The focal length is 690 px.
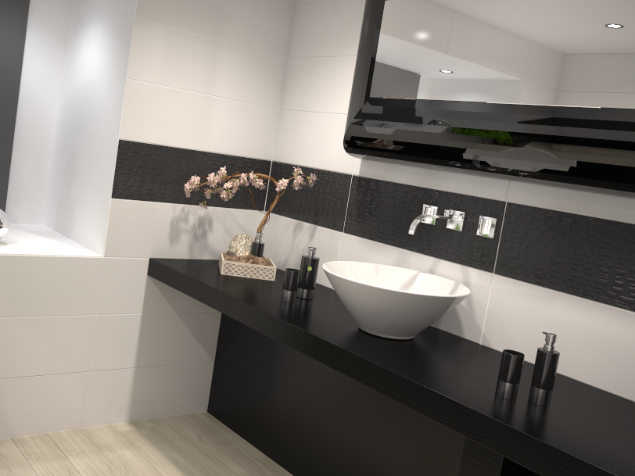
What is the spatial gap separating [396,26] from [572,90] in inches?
32.9

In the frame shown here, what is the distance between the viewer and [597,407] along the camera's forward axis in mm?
2139

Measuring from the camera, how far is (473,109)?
2462 mm

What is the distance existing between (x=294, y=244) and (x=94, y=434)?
1340 mm

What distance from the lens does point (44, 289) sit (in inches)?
121

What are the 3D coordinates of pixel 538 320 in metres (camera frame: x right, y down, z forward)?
(0.79, 0.30, 2.53)

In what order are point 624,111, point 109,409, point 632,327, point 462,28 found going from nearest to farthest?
point 624,111
point 632,327
point 462,28
point 109,409

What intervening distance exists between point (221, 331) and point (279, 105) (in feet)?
4.11

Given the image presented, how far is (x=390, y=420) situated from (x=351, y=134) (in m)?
1.19

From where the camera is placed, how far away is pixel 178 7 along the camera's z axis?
324 centimetres

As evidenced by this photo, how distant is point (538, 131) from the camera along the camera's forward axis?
2.28 m

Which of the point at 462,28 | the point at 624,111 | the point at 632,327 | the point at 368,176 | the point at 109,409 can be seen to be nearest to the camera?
the point at 624,111

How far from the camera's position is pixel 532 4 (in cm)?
229

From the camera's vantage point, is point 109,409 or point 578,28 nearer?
point 578,28

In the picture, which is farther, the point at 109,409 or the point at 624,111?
the point at 109,409

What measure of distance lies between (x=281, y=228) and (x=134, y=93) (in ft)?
3.39

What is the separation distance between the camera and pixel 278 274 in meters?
3.51

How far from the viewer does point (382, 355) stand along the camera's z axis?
2327 mm

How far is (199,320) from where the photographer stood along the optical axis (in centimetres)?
365

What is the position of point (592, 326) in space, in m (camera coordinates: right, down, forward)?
(0.92, 0.30, 2.38)

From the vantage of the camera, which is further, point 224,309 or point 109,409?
point 109,409

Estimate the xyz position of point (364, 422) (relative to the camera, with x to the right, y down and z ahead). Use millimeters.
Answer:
(191, 763, 2903)

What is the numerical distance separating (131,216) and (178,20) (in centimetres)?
96
